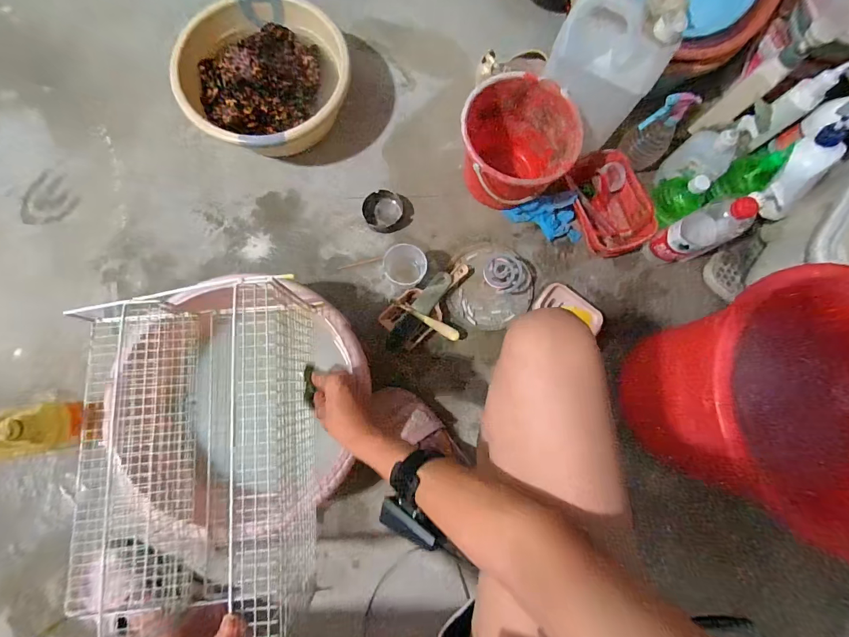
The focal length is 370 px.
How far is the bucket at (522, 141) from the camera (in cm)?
69.5
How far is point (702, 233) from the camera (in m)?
0.63
